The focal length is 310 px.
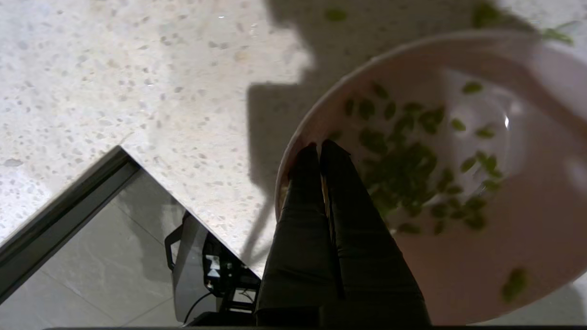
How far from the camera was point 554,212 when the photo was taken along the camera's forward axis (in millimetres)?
128

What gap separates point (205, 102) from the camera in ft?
0.482

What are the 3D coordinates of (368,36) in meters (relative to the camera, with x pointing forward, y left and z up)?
(0.128, -0.031, 0.054)

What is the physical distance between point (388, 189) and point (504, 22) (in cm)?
8.4

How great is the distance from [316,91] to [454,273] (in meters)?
0.106

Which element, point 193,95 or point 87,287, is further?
point 87,287

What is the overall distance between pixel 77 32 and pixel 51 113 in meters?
0.047

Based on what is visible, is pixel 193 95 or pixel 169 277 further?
pixel 169 277

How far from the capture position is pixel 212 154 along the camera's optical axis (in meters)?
0.159

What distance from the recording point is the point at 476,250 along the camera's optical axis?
14.4 centimetres

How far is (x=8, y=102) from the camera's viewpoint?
0.510ft

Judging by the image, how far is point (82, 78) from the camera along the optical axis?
0.147m

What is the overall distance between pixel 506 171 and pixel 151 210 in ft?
4.462

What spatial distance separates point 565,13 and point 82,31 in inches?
7.89

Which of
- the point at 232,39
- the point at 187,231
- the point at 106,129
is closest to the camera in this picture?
the point at 232,39

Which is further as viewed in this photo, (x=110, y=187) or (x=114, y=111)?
(x=110, y=187)

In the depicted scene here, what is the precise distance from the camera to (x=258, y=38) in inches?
5.20

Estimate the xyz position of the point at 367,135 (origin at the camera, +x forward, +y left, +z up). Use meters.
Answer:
(0.141, -0.033, 0.013)

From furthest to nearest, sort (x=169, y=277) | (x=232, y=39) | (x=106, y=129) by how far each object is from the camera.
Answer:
(x=169, y=277) > (x=106, y=129) > (x=232, y=39)

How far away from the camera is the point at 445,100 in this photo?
0.131 m

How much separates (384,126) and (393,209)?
0.141 feet

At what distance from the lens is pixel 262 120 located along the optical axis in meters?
0.149

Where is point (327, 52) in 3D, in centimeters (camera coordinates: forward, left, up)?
(13.2, -1.4, 4.8)
